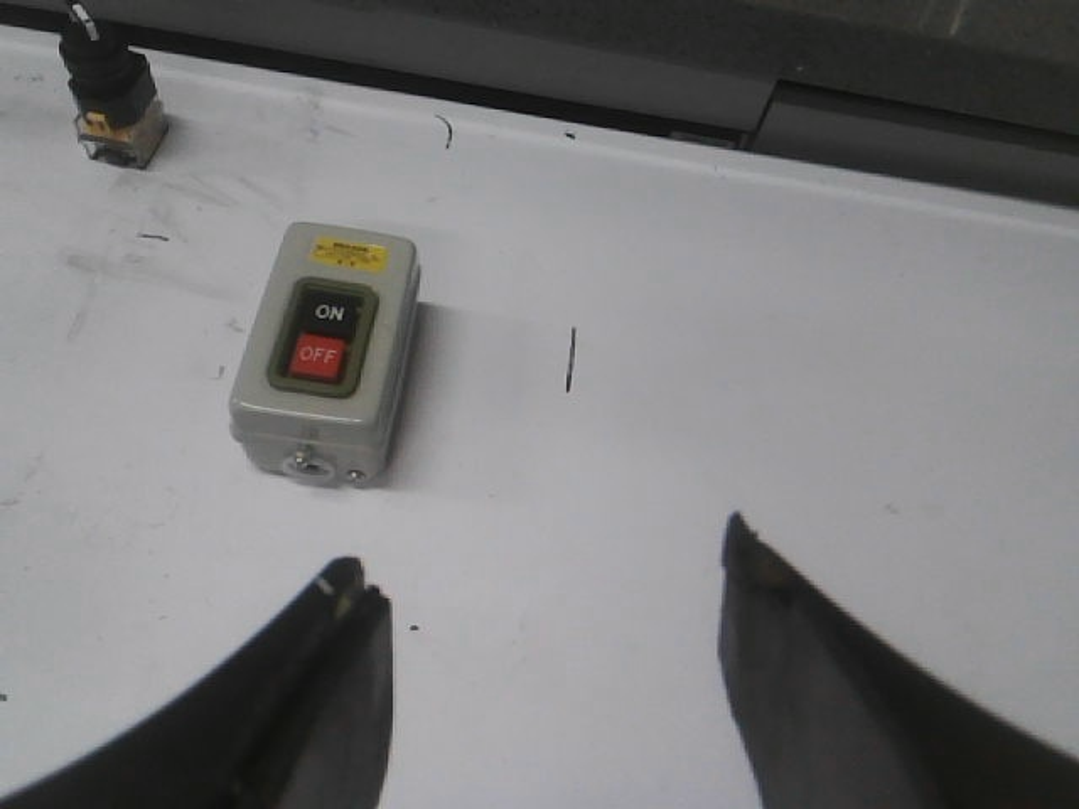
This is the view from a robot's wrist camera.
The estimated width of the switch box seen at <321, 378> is 5.9 cm.
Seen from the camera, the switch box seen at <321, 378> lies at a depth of 30.8 cm.
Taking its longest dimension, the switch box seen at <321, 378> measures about 10.6 cm.
